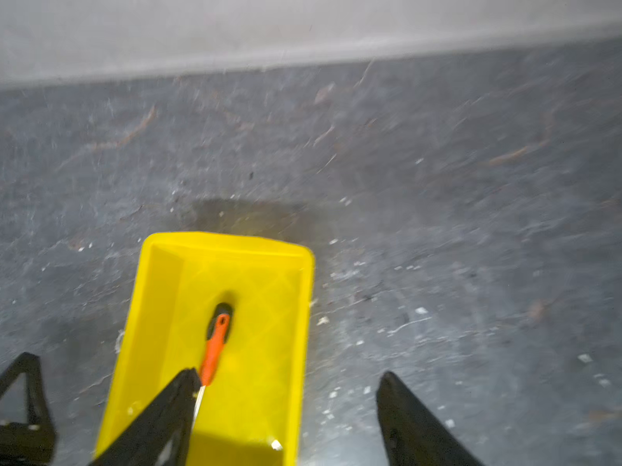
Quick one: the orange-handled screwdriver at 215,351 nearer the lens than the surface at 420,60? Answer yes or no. Yes
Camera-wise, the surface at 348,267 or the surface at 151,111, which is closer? The surface at 348,267 is closer.
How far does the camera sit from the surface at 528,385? Estimated at 11.3 inches.
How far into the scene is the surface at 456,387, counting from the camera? Around 11.3 inches.
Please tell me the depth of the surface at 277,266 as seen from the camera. Approximately 12.2 inches.
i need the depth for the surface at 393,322 Somewhere near 11.9 inches.
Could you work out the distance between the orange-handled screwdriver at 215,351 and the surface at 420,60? About 17.9 inches apart.
